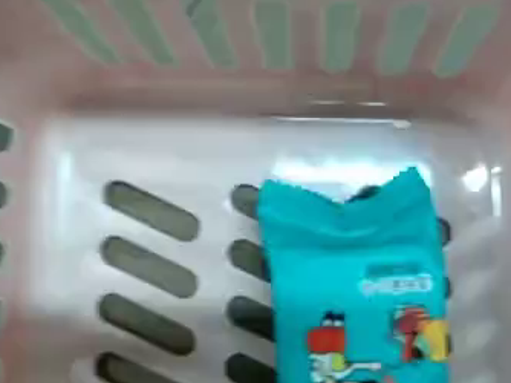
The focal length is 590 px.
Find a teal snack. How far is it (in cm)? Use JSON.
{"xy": [369, 343], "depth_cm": 15.6}
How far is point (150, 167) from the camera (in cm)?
19.2
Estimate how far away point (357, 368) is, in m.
0.154
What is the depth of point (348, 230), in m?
0.165
